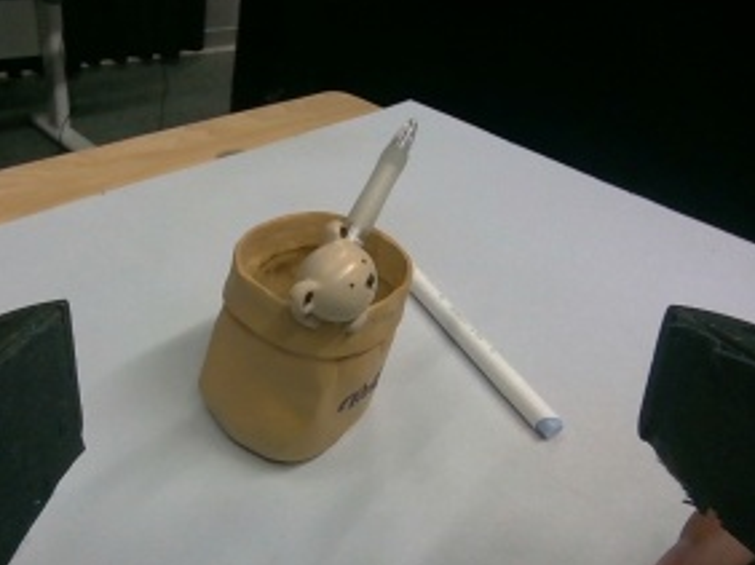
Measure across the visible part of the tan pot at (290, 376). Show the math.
Real span ~ 6.8 cm
Edge pixels: (219, 313), (384, 360)
Apparent span = sqrt((384 - 219)**2 + (360 - 313)**2) = 172 px
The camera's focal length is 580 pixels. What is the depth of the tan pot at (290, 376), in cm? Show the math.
Distance = focal length * real span / apparent span = 580 * 6.8 / 172 = 22.9 cm
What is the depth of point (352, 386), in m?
0.23
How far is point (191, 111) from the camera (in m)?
2.11
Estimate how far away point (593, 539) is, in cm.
24.1
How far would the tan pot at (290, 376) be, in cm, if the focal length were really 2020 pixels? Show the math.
Distance = focal length * real span / apparent span = 2020 * 6.8 / 172 = 79.9 cm
